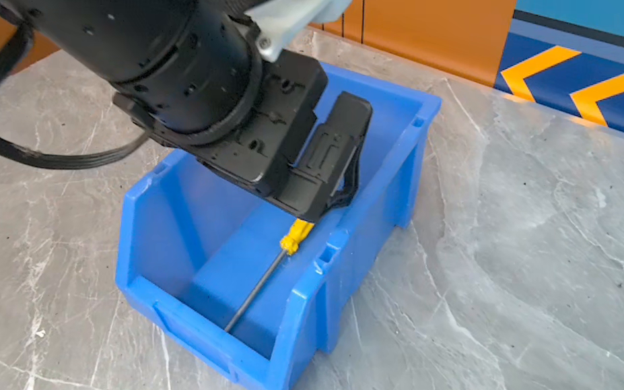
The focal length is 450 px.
distant one of the point at (448, 67), the point at (60, 380):
The point at (448, 67)
the point at (40, 190)/the point at (502, 298) farther from lens:
The point at (40, 190)
the point at (608, 165) depth from viewpoint:
18 inches
how much farther the point at (512, 124) is than the point at (144, 118):
11 inches
